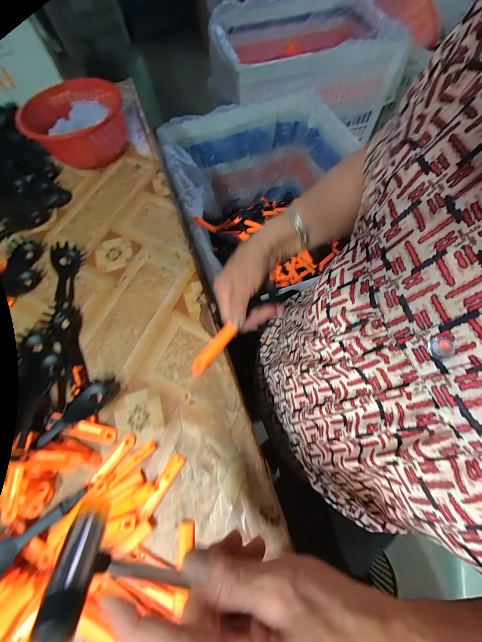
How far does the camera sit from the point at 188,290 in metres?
0.364

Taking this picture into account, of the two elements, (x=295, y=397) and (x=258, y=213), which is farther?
(x=258, y=213)

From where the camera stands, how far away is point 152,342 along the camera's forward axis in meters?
0.334

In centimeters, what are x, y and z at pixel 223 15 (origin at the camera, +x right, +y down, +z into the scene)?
(-10.9, -190.5, 153.4)

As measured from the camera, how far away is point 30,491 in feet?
0.853

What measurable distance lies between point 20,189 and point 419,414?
2.225ft

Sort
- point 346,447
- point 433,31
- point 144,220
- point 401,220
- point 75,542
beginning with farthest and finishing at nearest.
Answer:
1. point 433,31
2. point 144,220
3. point 346,447
4. point 401,220
5. point 75,542

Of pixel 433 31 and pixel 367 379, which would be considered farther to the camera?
pixel 433 31

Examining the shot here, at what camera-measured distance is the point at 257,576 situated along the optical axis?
143mm

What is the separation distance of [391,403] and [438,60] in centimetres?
26.0

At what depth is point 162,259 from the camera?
15.28 inches

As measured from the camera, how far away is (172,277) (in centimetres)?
37.3

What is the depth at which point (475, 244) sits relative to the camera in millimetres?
132

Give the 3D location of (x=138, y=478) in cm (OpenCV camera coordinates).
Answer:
(-11.0, 16.9, 26.4)

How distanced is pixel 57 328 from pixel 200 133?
1.020m

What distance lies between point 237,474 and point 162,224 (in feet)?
1.265

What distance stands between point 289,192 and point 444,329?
4.297 ft

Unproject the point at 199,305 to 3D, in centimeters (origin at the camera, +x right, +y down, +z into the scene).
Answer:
(-6.0, -2.3, 35.4)

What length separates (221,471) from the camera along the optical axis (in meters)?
0.267

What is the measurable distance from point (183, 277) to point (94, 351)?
0.160 m

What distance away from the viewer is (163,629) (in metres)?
0.126

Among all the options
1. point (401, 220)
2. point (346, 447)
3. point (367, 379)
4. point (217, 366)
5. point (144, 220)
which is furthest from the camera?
point (144, 220)
